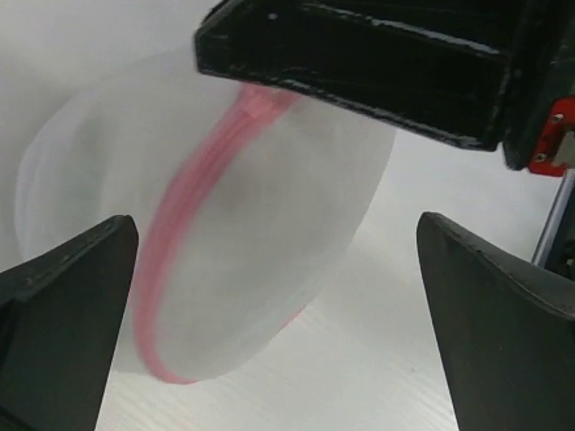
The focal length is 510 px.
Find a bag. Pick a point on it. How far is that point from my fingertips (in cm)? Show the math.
Where the fingertips would meet: at (274, 228), depth ≈ 14.9 cm
Bag: at (245, 184), depth ≈ 32.0 cm
Forward = object depth − fingertip depth = 32.0 − 14.9 = 17.1 cm
Right of the fingertips ≈ -1.7 cm
Down from the fingertips ≈ -0.5 cm
Distance = √(forward² + right² + down²) = √(17.1² + (-1.7)² + (-0.5)²) = 17.2 cm
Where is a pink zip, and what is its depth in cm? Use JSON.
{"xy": [259, 105], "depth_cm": 33.3}
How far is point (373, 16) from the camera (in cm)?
11.8
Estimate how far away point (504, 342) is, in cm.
9.1
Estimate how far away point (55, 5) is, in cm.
29.8
